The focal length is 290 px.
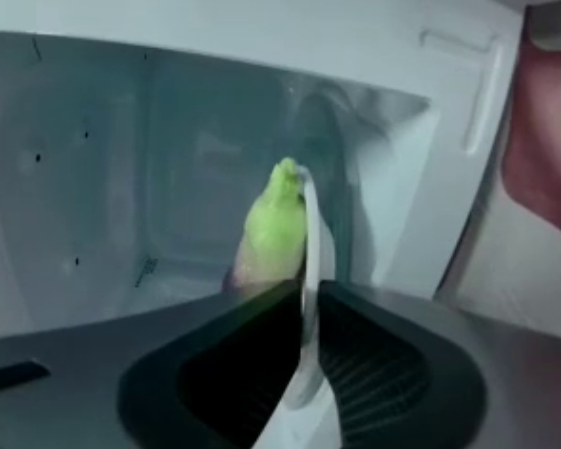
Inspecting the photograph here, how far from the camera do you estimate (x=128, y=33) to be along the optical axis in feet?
0.20

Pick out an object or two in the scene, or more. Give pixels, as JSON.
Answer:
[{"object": "green stem", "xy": [270, 215]}]

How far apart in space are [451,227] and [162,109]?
0.32 meters

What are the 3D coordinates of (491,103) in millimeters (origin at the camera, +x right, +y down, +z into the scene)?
(71, -37, 75)

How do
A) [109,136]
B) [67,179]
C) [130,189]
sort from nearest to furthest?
[67,179] → [109,136] → [130,189]

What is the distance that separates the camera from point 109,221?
293mm

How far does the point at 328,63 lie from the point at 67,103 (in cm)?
22.3

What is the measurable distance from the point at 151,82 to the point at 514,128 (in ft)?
1.07

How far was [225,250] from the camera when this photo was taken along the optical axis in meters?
0.41

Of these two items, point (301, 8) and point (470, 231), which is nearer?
point (301, 8)

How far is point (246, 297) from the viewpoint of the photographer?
98mm

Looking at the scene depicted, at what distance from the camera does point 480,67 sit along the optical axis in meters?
0.07

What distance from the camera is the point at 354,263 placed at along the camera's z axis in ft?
0.44

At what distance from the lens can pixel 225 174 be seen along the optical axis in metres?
0.35

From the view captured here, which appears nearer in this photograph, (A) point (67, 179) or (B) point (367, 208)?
(B) point (367, 208)

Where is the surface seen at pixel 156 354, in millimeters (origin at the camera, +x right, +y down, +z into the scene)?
(-29, 31, 67)

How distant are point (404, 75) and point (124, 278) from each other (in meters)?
0.36

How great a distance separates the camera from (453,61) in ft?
0.22
